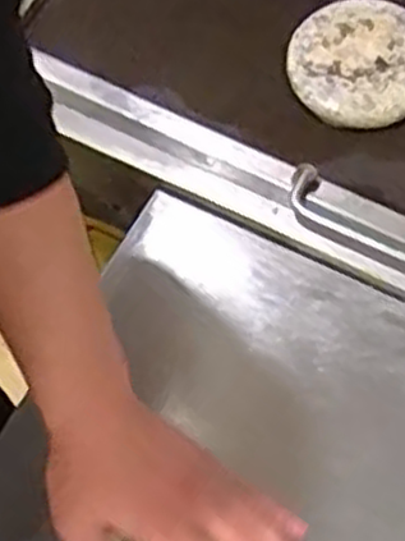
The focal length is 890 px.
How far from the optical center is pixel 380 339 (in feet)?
2.24

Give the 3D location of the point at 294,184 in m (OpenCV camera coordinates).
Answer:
(0.074, -0.067, 0.718)

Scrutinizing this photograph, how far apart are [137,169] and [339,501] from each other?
31.6 centimetres

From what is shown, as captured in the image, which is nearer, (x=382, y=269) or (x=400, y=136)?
(x=382, y=269)

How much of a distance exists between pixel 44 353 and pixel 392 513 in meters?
0.28

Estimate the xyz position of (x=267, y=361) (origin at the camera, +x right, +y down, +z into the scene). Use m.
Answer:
(0.050, 0.069, 0.674)

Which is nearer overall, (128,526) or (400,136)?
(128,526)

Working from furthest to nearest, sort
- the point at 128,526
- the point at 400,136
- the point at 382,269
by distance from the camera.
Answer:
the point at 400,136, the point at 382,269, the point at 128,526

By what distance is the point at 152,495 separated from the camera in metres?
0.52

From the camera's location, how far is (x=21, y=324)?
513 millimetres

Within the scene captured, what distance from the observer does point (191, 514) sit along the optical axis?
20.49 inches

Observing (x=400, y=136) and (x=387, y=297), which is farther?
(x=400, y=136)

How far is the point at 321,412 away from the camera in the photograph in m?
0.65

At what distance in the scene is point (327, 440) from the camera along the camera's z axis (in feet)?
2.10

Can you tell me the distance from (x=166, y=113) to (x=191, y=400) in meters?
0.24

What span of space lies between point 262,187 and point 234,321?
114 mm

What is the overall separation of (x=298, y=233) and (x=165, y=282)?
115 mm

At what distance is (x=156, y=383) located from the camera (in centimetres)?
65.6

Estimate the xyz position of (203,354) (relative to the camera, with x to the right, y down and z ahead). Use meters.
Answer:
(0.001, 0.064, 0.669)

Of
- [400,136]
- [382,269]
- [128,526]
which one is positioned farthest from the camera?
[400,136]

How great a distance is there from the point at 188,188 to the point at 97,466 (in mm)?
292

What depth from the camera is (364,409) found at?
65.4cm

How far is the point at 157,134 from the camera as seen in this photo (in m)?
0.75
